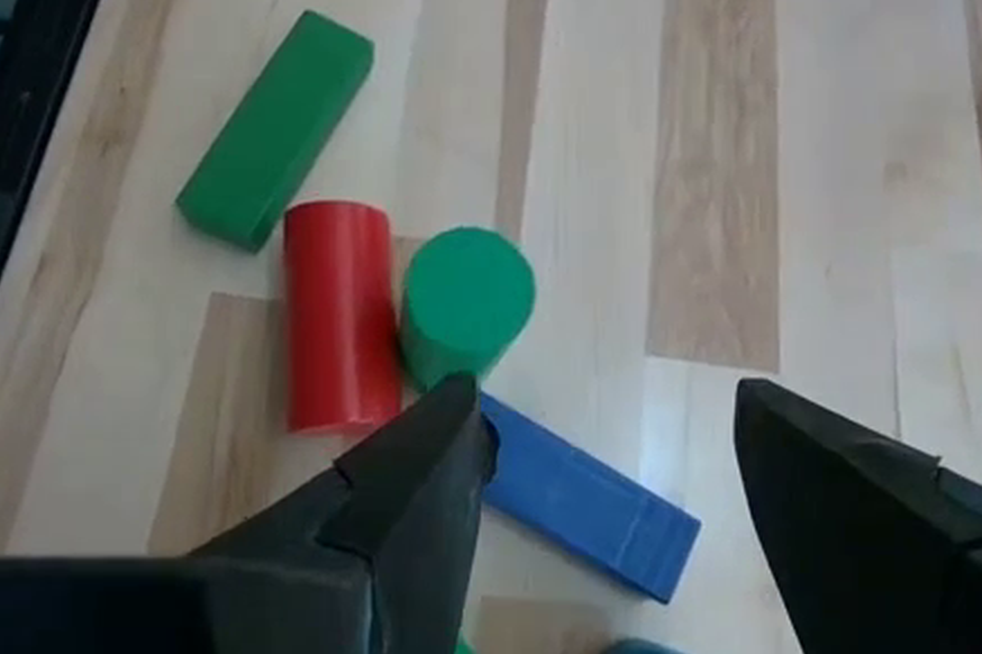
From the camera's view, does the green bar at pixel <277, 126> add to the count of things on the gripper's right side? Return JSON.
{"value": "no"}
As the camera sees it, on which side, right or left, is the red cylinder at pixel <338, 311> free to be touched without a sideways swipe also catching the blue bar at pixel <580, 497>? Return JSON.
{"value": "left"}
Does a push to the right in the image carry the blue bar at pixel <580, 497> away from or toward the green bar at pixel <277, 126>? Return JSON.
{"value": "away from"}
